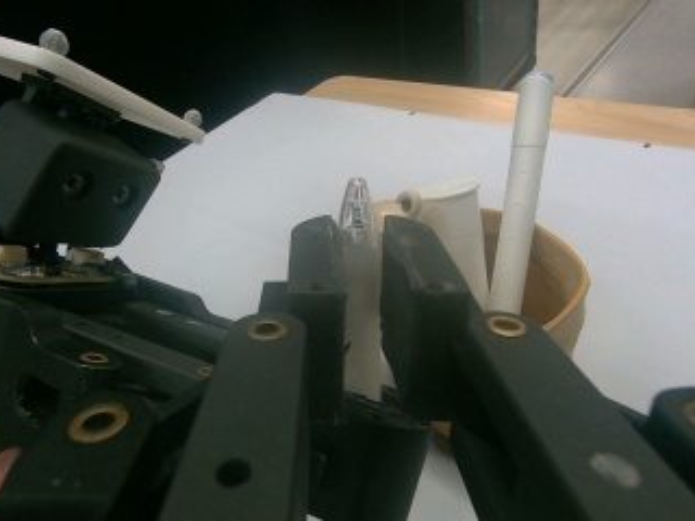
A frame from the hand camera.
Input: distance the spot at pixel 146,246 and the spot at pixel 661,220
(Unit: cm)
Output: About 36.0 cm apart.
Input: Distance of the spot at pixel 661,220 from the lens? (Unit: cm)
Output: It's about 28.8 cm away.
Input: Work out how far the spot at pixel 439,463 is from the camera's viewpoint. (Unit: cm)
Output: Its depth is about 20.4 cm.
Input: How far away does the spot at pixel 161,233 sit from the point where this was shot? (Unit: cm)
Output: Somewhere near 38.4 cm.
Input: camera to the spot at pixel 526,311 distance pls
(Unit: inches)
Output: Estimated at 8.6 in.
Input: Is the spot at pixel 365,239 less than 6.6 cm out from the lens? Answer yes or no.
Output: No
